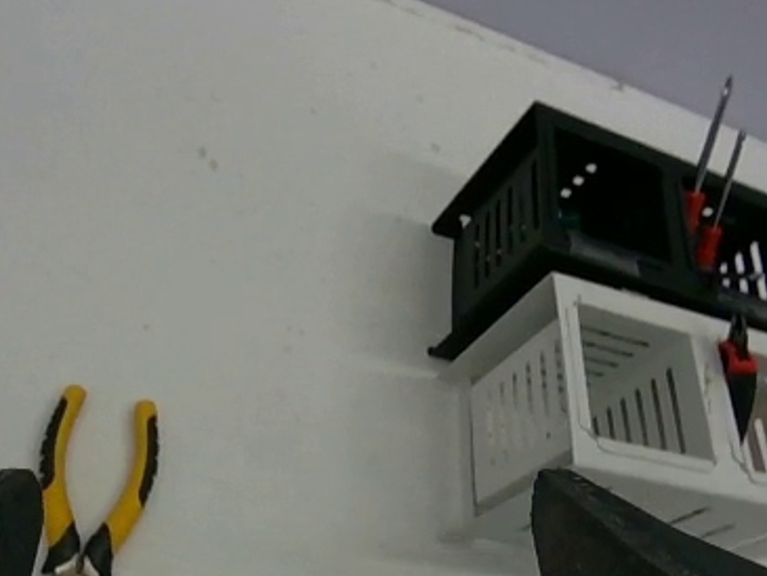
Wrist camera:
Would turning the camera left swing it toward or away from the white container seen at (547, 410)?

away from

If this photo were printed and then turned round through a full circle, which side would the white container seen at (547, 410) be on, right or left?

right

